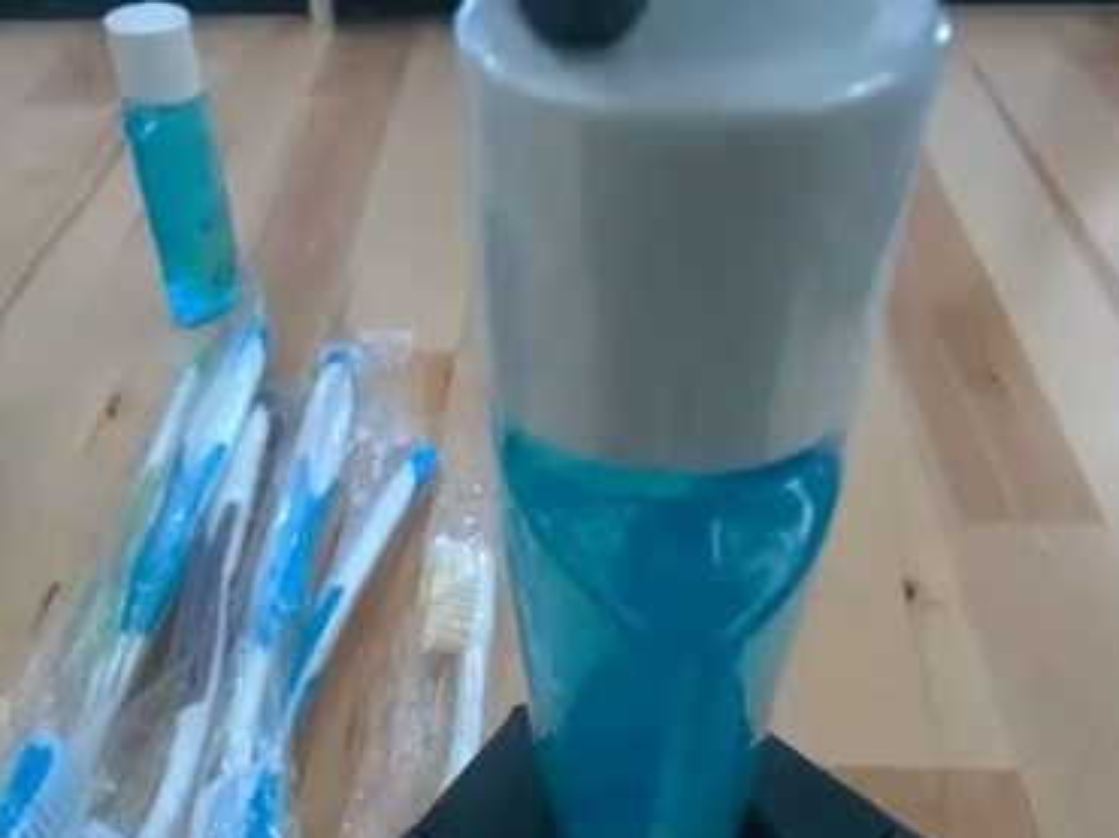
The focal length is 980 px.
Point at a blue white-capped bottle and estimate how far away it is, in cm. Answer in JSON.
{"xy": [697, 125], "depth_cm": 3.8}
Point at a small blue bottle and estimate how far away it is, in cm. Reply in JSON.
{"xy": [152, 46], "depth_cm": 26.4}
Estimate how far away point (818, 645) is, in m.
0.23
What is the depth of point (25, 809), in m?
0.18
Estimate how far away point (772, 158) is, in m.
0.04
